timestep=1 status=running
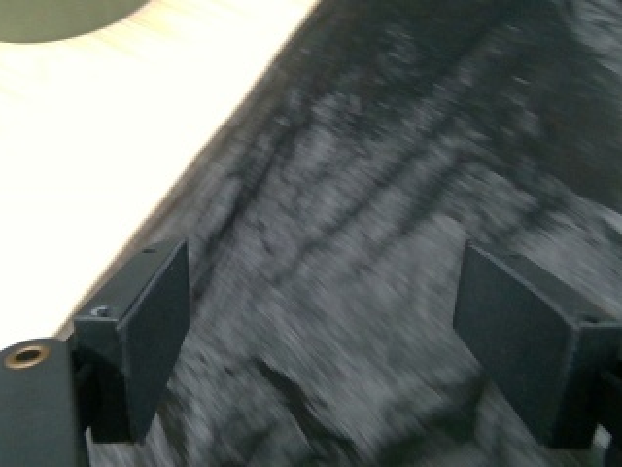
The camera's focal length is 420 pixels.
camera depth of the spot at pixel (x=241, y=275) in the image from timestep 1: 187 millimetres
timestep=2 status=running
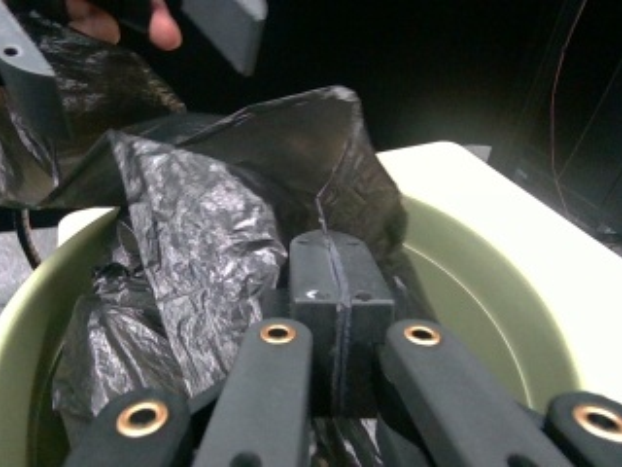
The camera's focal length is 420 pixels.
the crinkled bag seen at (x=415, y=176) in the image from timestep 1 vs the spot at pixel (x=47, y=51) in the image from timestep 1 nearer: The crinkled bag seen at (x=415, y=176) in the image from timestep 1
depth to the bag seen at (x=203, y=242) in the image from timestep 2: 149 millimetres
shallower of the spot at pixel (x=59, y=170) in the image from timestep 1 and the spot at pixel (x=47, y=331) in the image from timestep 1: The spot at pixel (x=47, y=331) in the image from timestep 1
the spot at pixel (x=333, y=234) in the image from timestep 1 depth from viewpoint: 200 millimetres
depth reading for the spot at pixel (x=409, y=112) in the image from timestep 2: 1395 millimetres
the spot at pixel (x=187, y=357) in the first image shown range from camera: 167 millimetres
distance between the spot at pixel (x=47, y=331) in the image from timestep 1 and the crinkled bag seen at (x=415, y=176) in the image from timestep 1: 185 millimetres
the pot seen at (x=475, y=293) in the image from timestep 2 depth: 214 millimetres
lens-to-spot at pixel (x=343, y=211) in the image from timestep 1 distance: 207 millimetres
